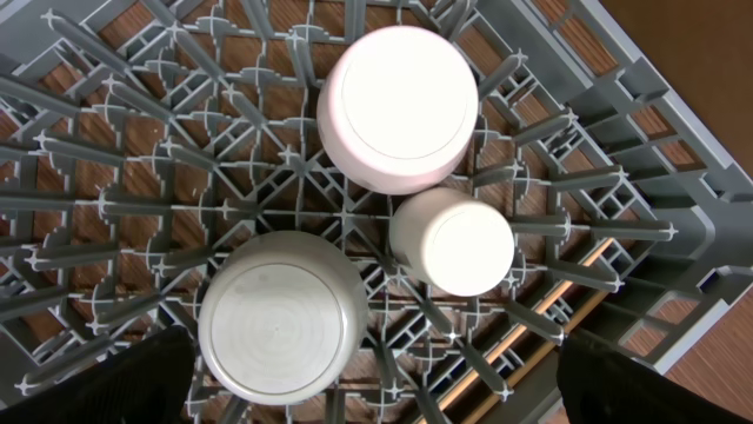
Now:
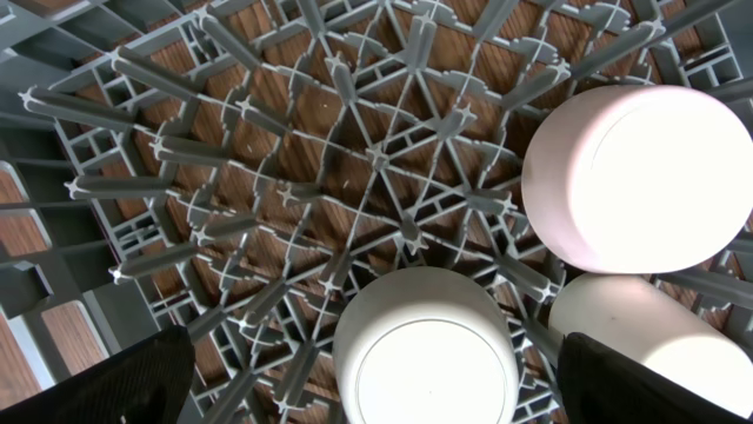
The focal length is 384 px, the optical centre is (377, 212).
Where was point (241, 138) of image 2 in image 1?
[87, 180]
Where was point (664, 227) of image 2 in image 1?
[416, 134]
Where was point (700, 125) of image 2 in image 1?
[413, 49]
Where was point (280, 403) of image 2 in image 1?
hidden
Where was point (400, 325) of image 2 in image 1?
[233, 280]
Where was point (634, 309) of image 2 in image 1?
[423, 206]
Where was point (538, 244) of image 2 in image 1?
[368, 190]
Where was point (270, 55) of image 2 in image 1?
[91, 101]
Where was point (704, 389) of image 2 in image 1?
[472, 244]
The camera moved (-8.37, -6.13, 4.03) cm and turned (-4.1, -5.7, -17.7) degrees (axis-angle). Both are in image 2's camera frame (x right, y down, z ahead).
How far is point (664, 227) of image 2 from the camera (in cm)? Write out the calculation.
Match in image 1: (416, 134)
Lens distortion: small
Without the rotation = (416, 134) rotated by (4.1, 5.7, 17.7) degrees = (483, 126)
Parallax in x = 483 - 664 = -181 px
Pixels from centre = 483 - 377 = 106 px
Depth = (focal length · move right - pixels from centre · move ahead) / parallax = (384 · (-8.37) - 106 · 4.03) / (-181) = (-3214.08 - 427.18) / (-181) = -3641.26 / (-181) = 20.1 cm
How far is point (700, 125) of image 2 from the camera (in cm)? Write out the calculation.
Match in image 1: (413, 49)
Lens distortion: small
Without the rotation = (413, 49) rotated by (4.1, 5.7, 17.7) degrees = (509, 38)
Parallax in x = 509 - 700 = -191 px
Pixels from centre = 509 - 377 = 132 px
Depth = (focal length · move right - pixels from centre · move ahead) / parallax = (384 · (-8.37) - 132 · 4.03) / (-191) = (-3214.08 - 531.96) / (-191) = -3746.04 / (-191) = 19.6 cm
